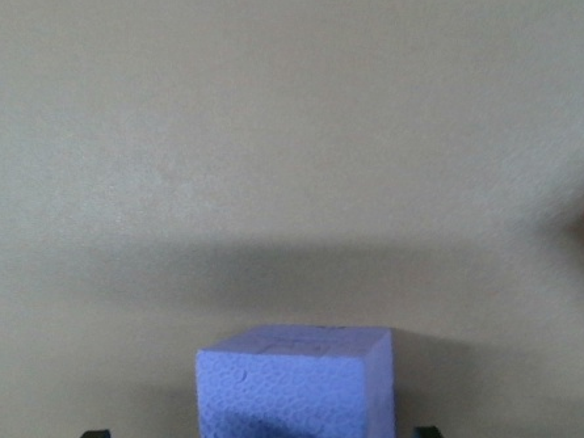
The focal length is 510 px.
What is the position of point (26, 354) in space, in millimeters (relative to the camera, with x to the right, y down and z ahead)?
(-142, 73, 267)

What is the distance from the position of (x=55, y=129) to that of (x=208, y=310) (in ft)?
0.408

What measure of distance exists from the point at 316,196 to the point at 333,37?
0.222 ft

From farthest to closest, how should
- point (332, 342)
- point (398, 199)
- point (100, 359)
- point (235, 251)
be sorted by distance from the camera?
point (100, 359) > point (235, 251) > point (398, 199) > point (332, 342)

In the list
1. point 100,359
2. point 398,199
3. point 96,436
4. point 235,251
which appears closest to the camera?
point 96,436

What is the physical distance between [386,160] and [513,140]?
49 millimetres

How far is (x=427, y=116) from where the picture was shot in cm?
20.7

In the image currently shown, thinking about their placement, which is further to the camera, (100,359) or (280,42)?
(100,359)

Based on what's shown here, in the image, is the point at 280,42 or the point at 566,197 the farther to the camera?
the point at 280,42

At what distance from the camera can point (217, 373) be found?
0.166 meters

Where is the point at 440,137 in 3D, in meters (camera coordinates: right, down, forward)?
(0.059, -0.033, 0.205)

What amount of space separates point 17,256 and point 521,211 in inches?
9.75

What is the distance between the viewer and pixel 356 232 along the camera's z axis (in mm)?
215

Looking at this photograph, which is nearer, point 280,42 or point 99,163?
point 280,42

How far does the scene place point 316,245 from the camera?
220mm

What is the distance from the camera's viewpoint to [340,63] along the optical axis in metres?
0.219

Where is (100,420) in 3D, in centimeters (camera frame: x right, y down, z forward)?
(-9.7, 10.2, 25.2)

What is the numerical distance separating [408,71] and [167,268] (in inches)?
5.49

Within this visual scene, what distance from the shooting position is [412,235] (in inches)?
8.17

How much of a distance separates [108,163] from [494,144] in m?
0.178

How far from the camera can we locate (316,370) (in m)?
0.155

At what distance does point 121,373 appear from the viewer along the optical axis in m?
0.249

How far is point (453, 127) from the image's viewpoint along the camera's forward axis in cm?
20.4
